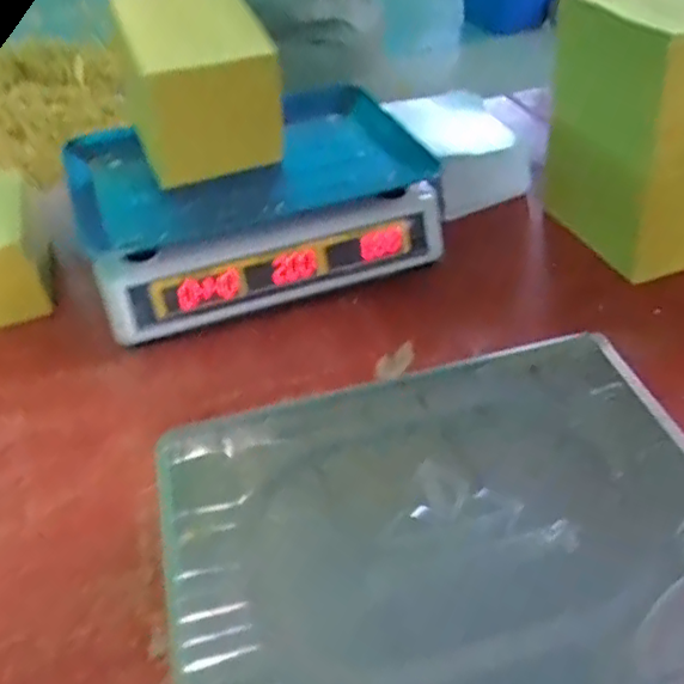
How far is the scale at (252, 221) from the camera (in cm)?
72.8
